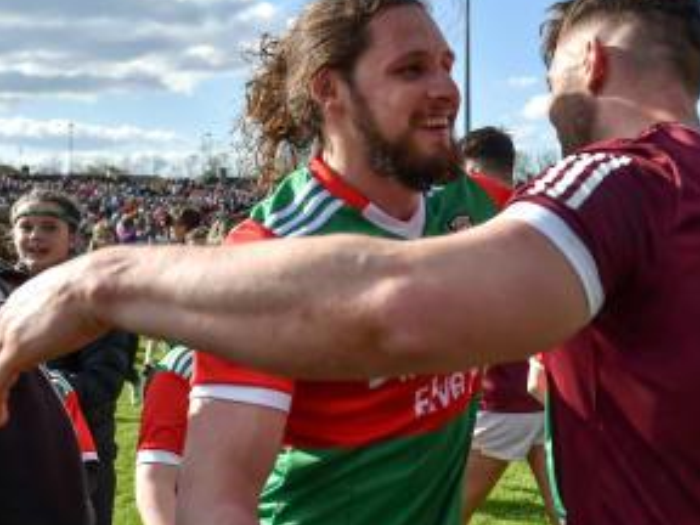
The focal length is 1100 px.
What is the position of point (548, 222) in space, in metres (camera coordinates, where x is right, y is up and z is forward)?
(0.26, 0.05, 1.43)

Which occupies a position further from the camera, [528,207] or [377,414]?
[377,414]

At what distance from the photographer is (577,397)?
1.81m

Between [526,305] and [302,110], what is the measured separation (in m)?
1.55

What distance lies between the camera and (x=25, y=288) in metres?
1.58

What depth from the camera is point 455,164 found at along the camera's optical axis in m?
2.71

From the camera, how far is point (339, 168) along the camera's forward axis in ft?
8.93

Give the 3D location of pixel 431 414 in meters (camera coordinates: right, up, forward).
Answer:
(0.19, -0.36, 2.58)

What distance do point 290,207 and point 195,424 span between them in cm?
74

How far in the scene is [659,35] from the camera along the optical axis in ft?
6.53

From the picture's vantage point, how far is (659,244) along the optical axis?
1598 mm

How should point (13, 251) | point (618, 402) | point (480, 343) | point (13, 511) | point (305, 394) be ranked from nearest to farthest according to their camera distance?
point (480, 343) → point (618, 402) → point (13, 511) → point (305, 394) → point (13, 251)

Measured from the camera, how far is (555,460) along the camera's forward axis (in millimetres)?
1892

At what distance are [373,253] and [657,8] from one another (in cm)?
96

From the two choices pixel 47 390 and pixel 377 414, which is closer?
pixel 47 390

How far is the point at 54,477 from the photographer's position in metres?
2.07

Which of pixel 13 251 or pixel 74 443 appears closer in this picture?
pixel 74 443

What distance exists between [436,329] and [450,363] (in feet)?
0.19

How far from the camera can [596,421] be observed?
69.8 inches

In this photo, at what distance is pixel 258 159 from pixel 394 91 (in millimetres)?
705

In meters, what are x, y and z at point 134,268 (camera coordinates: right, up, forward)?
(-0.27, -0.01, 1.48)

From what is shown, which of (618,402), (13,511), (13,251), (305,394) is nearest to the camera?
(618,402)

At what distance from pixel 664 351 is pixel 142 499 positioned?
1986mm
